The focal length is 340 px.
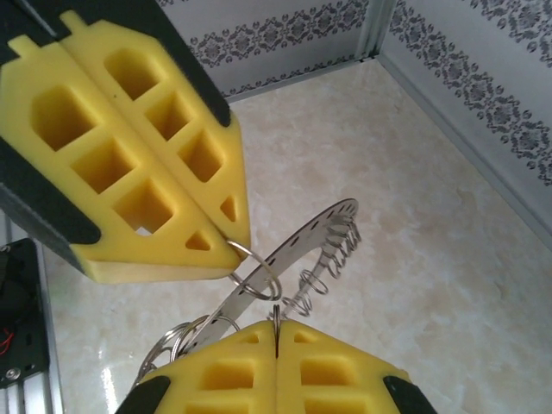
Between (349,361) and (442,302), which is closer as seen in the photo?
(349,361)

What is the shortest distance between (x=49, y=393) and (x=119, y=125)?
19.14 inches

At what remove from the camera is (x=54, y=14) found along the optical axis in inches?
2.59

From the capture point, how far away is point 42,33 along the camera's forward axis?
65 mm

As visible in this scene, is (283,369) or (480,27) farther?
(480,27)

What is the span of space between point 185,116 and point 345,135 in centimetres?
57.2

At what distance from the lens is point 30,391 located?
1.355 feet

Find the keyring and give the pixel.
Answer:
(312, 231)

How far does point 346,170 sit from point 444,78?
273 mm

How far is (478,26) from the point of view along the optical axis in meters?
0.54

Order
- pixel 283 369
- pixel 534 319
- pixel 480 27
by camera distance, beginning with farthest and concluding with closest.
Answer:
pixel 480 27, pixel 534 319, pixel 283 369

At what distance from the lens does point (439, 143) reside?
618 mm

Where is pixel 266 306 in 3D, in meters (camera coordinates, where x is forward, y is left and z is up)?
(0.469, 0.014, -0.133)

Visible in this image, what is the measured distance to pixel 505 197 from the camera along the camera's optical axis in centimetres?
56.4

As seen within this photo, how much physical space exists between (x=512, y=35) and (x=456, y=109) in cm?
15.3

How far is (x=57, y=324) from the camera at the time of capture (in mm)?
452

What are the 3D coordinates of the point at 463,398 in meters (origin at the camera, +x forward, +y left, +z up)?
(0.416, -0.232, -0.232)

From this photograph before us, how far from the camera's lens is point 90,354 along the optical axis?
0.43m
